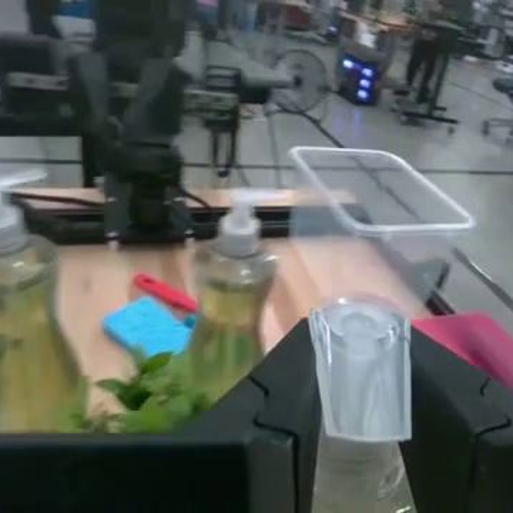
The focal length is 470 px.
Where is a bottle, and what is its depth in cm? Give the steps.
Pixel: (234, 265)
Edge pixels: (200, 292), (264, 301)
Apparent size = √((264 − 200)² + (301 − 292)²) = 65 px
Physical size ≈ 4.7 cm
Depth = focal length × physical size ÷ apparent size = 470 × 4.7 ÷ 65 = 34.0 cm
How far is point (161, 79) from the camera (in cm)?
37.9
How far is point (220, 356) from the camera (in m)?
0.357
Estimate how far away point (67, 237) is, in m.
0.650
